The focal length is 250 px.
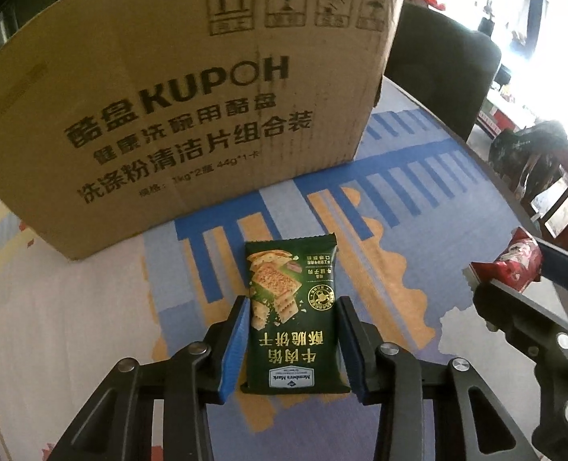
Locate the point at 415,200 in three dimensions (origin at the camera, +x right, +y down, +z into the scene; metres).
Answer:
(0.100, -0.024, 0.169)

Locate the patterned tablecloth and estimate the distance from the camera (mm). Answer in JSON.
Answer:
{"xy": [376, 208], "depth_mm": 164}

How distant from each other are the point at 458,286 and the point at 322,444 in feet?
0.430

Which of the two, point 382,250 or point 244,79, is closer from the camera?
point 244,79

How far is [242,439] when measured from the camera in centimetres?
9.2

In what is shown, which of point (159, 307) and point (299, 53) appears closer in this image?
point (299, 53)

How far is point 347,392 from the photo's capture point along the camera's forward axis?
0.106m

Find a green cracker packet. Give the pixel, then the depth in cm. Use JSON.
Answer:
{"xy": [292, 317], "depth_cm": 11.4}

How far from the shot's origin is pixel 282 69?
0.307ft

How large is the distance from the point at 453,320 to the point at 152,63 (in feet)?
0.677

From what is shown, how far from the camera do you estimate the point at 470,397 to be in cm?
4.9

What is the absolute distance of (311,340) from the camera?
0.356 ft

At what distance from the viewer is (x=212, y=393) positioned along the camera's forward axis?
0.062 meters

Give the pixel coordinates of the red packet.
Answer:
[513, 260]

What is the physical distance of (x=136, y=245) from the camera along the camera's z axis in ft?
0.485

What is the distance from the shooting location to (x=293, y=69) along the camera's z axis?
9.6cm

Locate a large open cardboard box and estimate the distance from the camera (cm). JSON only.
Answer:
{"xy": [175, 108], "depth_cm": 9.1}

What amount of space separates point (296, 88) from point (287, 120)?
0.067 ft

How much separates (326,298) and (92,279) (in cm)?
15.9

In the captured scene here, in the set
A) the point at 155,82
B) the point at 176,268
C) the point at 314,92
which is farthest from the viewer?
the point at 176,268

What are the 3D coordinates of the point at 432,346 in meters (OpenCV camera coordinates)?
(0.088, 0.069, 0.116)
